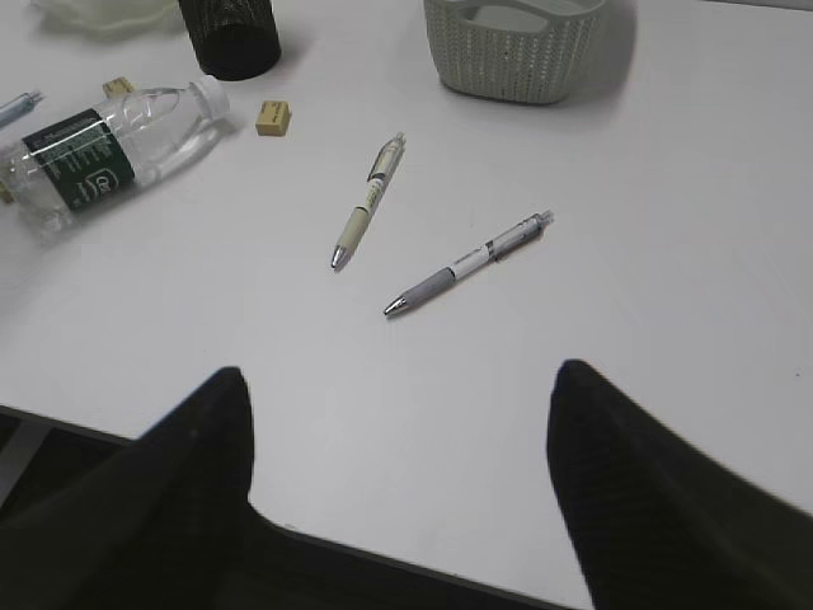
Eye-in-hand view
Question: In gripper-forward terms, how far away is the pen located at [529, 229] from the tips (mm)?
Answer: 305

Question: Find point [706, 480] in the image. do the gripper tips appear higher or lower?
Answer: higher

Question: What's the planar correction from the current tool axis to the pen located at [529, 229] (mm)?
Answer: right: 93 / down: 72

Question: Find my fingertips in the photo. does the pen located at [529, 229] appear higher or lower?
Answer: higher

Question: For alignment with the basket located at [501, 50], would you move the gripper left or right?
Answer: right

